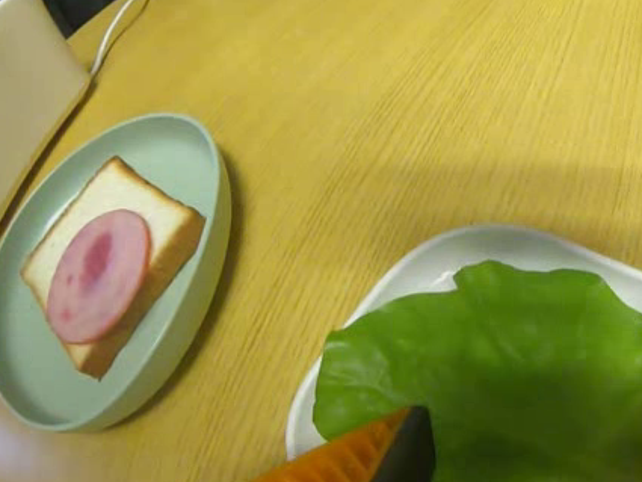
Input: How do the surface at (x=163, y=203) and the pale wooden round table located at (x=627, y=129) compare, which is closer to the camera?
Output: The pale wooden round table located at (x=627, y=129) is closer to the camera.
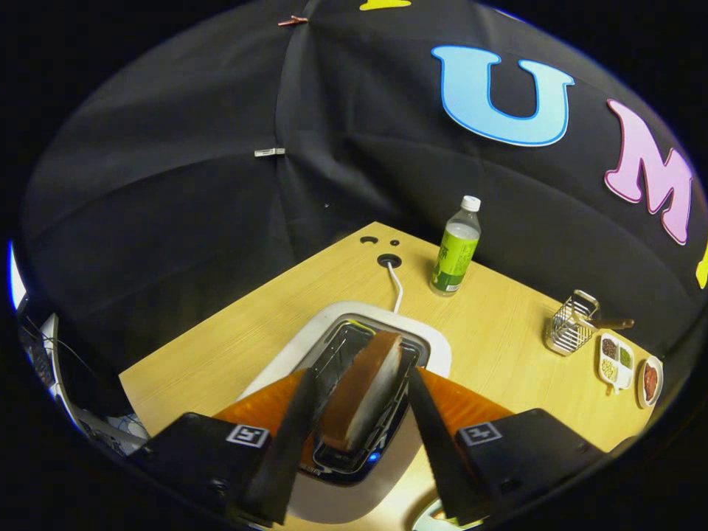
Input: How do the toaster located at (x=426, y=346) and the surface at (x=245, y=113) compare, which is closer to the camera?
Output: The toaster located at (x=426, y=346) is closer to the camera.
